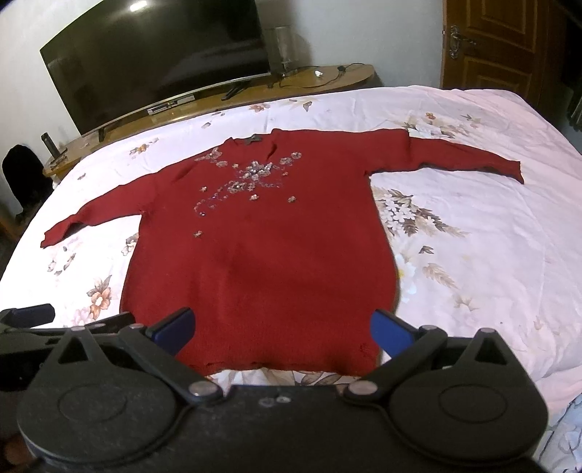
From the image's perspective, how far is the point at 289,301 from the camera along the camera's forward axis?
333 mm

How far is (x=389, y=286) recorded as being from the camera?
0.317m

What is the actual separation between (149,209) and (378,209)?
44.1 cm

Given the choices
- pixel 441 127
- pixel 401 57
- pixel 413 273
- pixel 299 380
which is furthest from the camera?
pixel 401 57

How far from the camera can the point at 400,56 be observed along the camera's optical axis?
1.113 m

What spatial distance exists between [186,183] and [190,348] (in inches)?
14.28

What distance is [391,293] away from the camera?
1.018 ft

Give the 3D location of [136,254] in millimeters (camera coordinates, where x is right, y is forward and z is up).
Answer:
(-257, 429, -14)

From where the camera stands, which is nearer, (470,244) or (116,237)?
(470,244)

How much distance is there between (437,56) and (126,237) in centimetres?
168.9

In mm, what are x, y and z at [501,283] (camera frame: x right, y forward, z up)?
(311, 292, -52)

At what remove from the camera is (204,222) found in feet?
1.477

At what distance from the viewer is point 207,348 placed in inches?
12.17

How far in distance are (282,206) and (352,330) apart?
235mm

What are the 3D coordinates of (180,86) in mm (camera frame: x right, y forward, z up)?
(-498, 1079, 776)

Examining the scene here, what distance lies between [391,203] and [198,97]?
1168 mm

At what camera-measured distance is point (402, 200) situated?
1.380 feet

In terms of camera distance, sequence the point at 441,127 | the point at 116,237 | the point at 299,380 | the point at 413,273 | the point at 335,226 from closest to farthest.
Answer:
the point at 299,380
the point at 413,273
the point at 335,226
the point at 116,237
the point at 441,127

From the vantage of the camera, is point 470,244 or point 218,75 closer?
point 470,244

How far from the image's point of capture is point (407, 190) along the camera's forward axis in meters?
0.434

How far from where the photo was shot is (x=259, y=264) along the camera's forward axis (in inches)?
14.76

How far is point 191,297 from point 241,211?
0.170m

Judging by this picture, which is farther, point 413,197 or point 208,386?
point 413,197
